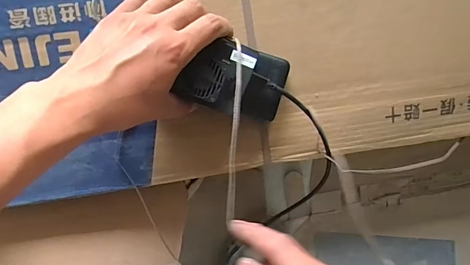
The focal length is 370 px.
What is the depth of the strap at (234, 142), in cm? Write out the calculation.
Edges: (239, 40), (229, 222)
Physical span ≈ 17.3 cm
Span in the image = √((239 - 229)² + (222 - 40)²) = 182 px
Depth = focal length × physical span / span in the image = 370 × 17.3 / 182 = 35.2 cm
